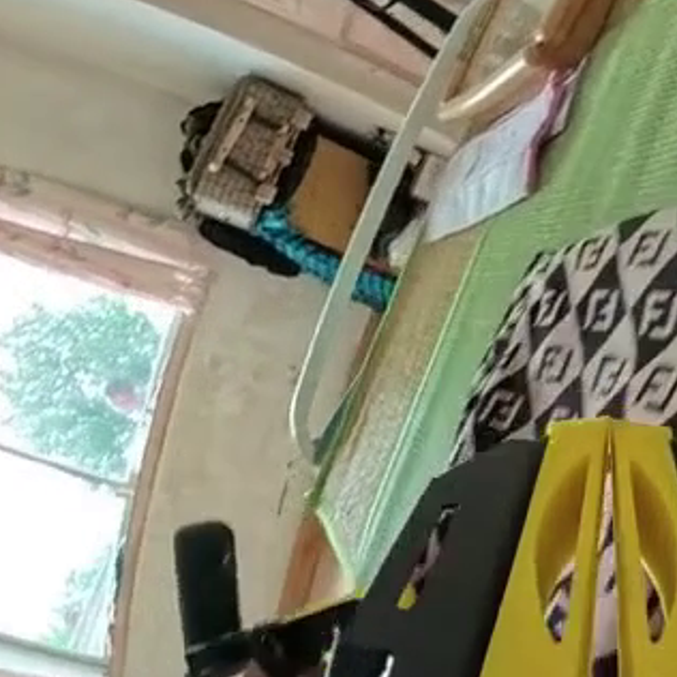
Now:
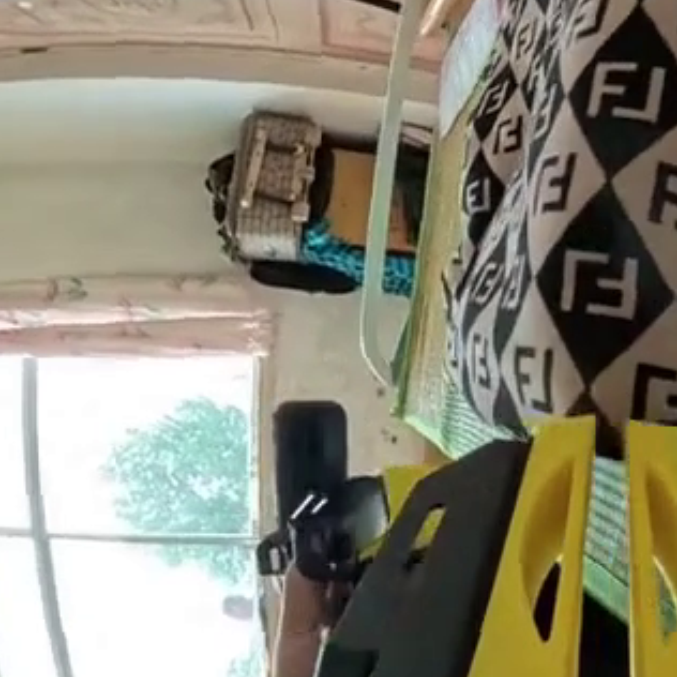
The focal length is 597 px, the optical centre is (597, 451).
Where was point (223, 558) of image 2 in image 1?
[95, 495]
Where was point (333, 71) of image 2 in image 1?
[342, 66]
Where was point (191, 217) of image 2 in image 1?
[157, 152]
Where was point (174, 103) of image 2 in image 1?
[175, 37]
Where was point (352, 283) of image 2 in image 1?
[297, 272]
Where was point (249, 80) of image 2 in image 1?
[256, 45]
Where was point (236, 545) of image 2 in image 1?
[111, 486]
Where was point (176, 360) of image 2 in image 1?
[101, 289]
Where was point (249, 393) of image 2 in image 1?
[162, 344]
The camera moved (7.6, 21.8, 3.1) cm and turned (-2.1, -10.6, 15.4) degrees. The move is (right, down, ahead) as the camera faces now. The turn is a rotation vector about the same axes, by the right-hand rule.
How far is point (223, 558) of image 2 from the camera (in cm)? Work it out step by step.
In image 1: (95, 495)
Lens distortion: too large to triangulate
Depth by eye ≈ 310.3 cm
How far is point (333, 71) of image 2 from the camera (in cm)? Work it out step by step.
In image 1: (342, 66)
Lens distortion: too large to triangulate
Depth by eye ≈ 181.9 cm
